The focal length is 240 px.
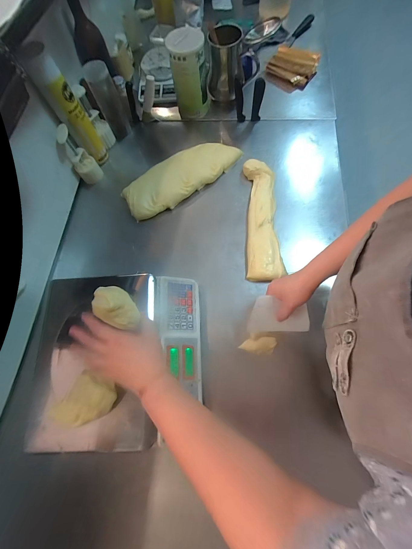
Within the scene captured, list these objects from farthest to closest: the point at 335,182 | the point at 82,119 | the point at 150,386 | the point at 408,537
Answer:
the point at 335,182, the point at 82,119, the point at 150,386, the point at 408,537

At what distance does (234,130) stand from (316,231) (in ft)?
1.367

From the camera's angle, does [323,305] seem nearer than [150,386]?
No

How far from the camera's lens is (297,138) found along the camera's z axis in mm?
728

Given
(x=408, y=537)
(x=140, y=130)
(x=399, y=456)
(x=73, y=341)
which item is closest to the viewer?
(x=408, y=537)

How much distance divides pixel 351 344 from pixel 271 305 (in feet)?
0.760

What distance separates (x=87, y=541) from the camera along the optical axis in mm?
552

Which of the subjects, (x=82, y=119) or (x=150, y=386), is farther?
(x=82, y=119)

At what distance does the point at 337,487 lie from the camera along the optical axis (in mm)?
596

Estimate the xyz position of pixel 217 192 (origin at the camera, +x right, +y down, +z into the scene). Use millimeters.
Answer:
(34, -240, 687)

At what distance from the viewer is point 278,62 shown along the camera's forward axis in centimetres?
73.6

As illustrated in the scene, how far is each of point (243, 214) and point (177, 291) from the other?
28.9 cm

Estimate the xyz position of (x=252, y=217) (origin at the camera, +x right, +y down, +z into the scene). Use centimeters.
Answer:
(12.6, -15.3, 63.5)

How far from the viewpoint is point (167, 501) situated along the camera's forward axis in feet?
1.734

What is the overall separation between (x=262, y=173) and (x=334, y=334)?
0.510 meters

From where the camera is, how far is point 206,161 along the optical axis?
27.03 inches

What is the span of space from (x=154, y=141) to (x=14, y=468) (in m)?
1.081

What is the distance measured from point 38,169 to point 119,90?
31.6 cm

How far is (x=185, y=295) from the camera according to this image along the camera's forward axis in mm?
557

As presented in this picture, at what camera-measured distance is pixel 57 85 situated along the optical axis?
496mm

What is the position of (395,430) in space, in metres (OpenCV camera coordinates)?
(0.148, 0.122, 0.184)

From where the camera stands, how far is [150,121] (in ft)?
2.466

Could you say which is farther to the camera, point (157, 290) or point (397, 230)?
point (157, 290)
